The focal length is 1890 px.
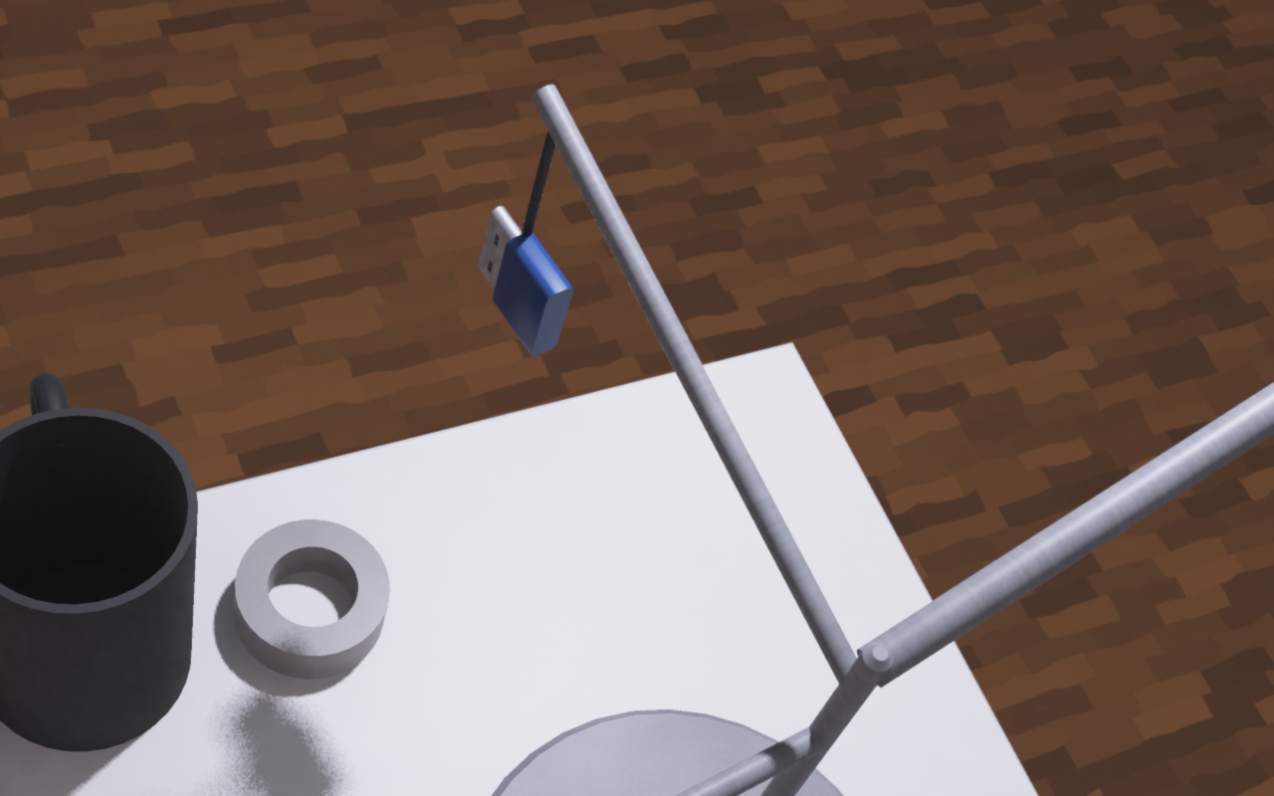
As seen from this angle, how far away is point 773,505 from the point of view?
0.490m

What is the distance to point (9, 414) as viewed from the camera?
167.5 cm

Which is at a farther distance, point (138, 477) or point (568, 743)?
point (568, 743)

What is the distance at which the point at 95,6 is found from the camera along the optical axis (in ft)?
6.415

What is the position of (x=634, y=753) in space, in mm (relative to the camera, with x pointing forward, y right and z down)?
(668, -1, 126)

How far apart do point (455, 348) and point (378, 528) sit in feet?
3.641

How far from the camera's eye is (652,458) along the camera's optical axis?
29.76 inches

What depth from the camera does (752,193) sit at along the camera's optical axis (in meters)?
2.006

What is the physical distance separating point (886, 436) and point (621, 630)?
1185 mm

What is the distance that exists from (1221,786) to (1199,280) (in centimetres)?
60.2

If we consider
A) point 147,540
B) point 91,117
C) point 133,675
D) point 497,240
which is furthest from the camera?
point 91,117

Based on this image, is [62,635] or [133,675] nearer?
[62,635]

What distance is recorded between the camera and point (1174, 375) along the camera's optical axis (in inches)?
78.39

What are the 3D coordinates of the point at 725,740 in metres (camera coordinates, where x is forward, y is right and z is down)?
(0.679, 0.032, 0.123)

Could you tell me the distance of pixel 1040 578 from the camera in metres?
0.481

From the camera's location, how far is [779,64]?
6.961 ft

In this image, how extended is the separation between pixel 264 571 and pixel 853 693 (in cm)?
26.8
